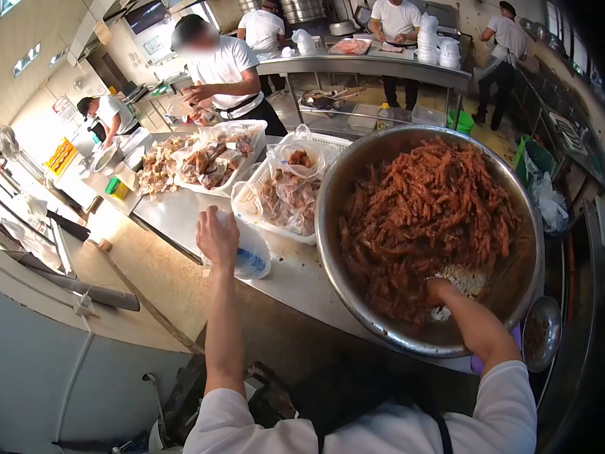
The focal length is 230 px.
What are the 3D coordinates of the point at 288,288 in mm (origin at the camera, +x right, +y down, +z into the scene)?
(-41, 194, 722)

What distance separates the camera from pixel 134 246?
6.995 feet

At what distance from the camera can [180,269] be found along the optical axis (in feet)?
6.047

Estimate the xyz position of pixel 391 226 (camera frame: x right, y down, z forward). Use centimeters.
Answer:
(24.9, 0.0, 61.3)

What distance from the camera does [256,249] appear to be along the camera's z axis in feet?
1.992

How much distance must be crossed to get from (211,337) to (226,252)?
18.0 cm

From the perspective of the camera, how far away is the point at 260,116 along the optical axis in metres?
1.258

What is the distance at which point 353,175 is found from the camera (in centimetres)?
70.3

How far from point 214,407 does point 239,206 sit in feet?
1.981

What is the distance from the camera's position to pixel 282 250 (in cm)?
79.5

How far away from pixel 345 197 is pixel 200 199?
28.46 inches

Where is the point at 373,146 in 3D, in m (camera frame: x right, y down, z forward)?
(0.234, -0.253, 0.695)

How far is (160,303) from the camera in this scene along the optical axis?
1.721 metres

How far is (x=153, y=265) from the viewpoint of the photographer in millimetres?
1939

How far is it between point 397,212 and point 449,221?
6.15 inches

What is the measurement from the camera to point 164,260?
6.311 feet
